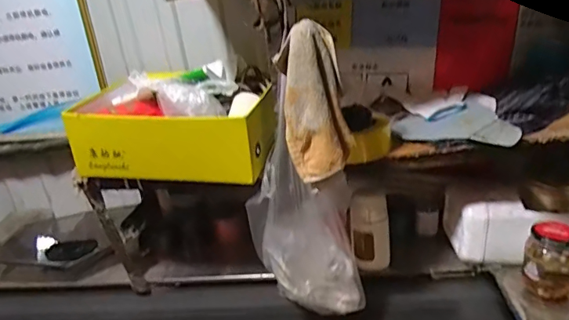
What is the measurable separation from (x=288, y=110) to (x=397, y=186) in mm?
453

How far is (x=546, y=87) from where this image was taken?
2.788ft

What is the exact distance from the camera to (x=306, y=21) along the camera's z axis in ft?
2.224

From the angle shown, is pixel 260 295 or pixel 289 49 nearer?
pixel 289 49

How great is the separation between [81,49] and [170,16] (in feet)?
1.408

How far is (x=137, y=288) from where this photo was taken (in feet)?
3.283

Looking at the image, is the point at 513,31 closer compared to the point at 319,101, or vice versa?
the point at 319,101

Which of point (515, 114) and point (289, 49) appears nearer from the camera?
point (289, 49)

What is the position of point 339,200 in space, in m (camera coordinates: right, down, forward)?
(0.093, 0.068, 0.805)

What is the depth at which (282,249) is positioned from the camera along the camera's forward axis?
770 millimetres

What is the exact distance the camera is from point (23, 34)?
109.8 cm

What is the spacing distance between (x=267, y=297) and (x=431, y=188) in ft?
1.426

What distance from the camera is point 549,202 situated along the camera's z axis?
88.3cm

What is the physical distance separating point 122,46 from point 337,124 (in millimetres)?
625

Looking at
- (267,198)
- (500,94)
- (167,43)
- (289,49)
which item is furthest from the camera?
(167,43)

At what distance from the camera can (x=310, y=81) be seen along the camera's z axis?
679 millimetres

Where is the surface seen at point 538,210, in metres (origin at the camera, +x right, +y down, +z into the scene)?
(0.476, 0.095, 0.893)

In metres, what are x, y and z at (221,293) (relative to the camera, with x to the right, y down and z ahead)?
(-0.130, 0.275, 0.983)

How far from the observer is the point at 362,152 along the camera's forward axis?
79.4 centimetres

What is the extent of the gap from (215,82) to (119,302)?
0.506 metres

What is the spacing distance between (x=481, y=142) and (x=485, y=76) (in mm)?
308

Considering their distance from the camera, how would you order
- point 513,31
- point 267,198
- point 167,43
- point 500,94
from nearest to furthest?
point 267,198 < point 500,94 < point 513,31 < point 167,43

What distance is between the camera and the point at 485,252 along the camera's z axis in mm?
911
